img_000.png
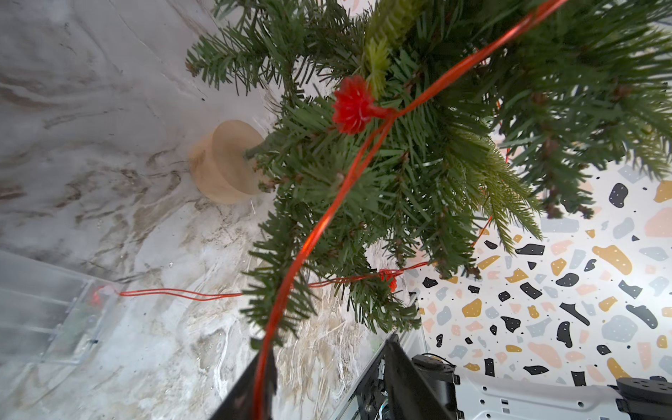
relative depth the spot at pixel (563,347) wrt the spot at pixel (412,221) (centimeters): 47
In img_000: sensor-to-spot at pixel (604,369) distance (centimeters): 58
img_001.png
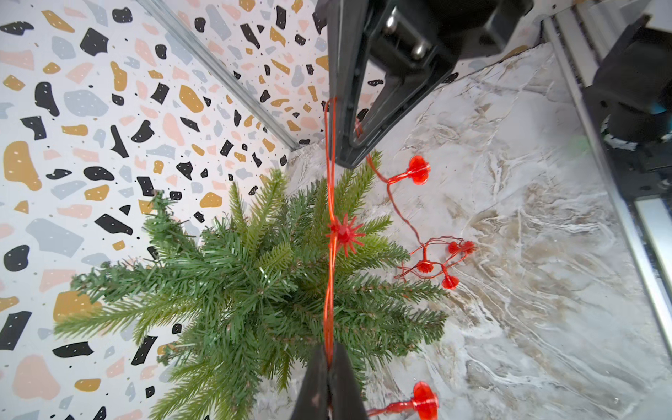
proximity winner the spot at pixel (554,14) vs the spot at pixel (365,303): spot at pixel (365,303)
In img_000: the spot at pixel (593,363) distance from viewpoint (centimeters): 59
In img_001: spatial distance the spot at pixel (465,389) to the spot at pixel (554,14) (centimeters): 70
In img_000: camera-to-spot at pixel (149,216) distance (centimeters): 21
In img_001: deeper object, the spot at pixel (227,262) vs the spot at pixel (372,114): spot at pixel (227,262)
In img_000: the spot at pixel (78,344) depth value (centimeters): 16
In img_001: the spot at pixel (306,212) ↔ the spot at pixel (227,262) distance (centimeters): 11
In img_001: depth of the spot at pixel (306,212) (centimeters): 29
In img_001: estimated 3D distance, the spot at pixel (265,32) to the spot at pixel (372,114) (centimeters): 63
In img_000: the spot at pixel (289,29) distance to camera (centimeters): 13
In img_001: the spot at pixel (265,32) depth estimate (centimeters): 63
